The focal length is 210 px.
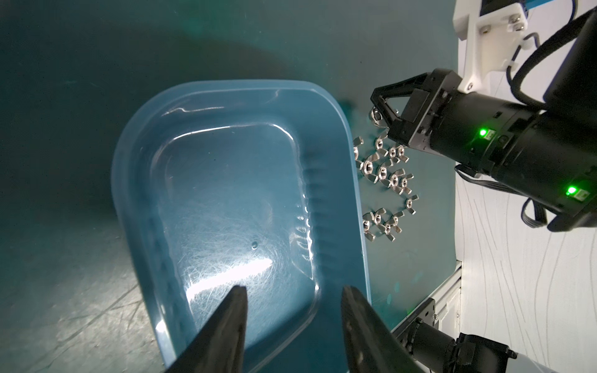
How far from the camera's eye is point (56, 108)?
0.393 ft

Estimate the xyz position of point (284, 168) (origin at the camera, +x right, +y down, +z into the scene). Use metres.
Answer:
(-0.013, -0.013, 0.213)

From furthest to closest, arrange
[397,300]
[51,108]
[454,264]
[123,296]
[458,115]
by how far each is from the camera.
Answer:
[454,264], [397,300], [458,115], [123,296], [51,108]

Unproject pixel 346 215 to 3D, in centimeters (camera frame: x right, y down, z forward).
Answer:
(4.8, 3.0, 20.0)

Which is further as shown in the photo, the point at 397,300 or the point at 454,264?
the point at 454,264

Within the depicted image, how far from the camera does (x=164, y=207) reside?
0.153m

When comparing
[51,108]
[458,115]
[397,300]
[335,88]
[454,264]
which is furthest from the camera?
[454,264]

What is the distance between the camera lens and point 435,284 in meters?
0.472

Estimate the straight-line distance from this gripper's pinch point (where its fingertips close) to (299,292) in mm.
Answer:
151

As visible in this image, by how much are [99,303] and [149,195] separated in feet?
0.230

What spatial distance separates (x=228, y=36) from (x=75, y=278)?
19.4cm

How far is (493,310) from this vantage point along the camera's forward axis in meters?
0.534

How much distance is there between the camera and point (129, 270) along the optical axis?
143 millimetres

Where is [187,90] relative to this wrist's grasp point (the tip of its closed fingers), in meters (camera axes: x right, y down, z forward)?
(-0.057, -0.095, 0.013)

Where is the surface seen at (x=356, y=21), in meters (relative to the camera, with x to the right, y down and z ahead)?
(0.079, -0.199, 0.277)

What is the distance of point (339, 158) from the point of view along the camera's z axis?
192mm

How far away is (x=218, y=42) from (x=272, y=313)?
0.789 feet

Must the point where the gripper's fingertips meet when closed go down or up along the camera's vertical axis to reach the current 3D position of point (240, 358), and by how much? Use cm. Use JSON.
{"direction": "down", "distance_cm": 1.8}

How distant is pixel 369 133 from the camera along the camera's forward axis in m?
0.304

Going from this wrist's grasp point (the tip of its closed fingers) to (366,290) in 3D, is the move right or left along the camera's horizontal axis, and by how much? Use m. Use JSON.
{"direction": "right", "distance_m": 0.067}

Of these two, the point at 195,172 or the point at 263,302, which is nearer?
the point at 195,172

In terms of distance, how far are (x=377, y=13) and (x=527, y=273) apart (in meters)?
0.627

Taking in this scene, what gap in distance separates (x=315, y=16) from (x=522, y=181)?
0.240 meters

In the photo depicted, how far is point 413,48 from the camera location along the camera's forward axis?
0.377 meters

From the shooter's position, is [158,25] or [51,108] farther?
[158,25]

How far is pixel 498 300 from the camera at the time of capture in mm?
526

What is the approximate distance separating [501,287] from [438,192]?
30.2 centimetres
